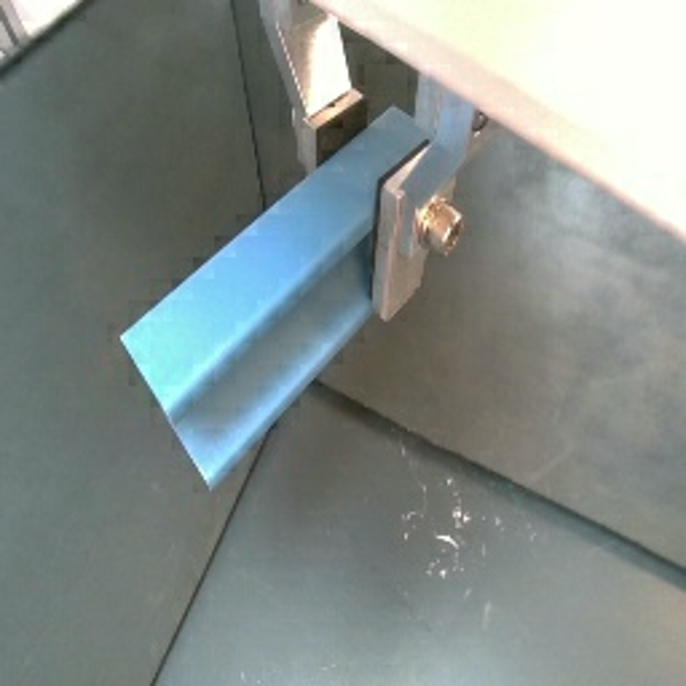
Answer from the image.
Where along the depth axis is point <564, 419>, counting from the camera (meters)? Number only.
0.254
What's the 3D distance point <408, 387> to point <612, 148> (meters)? Number only.
0.229
How far does the camera sit from point <464, 360> (meters)? Number only.
0.269
Which has the larger depth value, point <612, 148> or point <199, 440>?
point <199, 440>
Which is closer to where the photo was taken from, point <462, 531> or point <17, 515>?
point <17, 515>
Would you say point <408, 387> sits under 0.7 m away from the camera?
Yes
